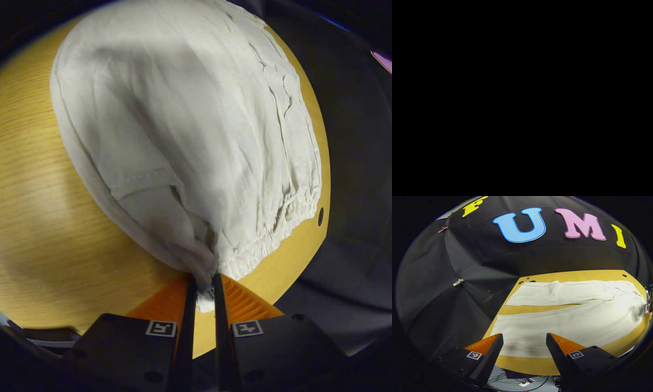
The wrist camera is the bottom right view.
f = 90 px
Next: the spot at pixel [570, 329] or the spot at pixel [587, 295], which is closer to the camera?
It looks like the spot at pixel [570, 329] is nearer.
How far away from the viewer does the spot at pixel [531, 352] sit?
About 8.5 inches.
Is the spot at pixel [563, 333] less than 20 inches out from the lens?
Yes
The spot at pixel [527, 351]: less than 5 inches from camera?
No
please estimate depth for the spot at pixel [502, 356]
Estimated at 8.8 inches.
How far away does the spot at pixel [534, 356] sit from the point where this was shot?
It's about 7.8 inches away.
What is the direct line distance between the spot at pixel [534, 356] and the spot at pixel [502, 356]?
Roughly 4.5 inches in a straight line.
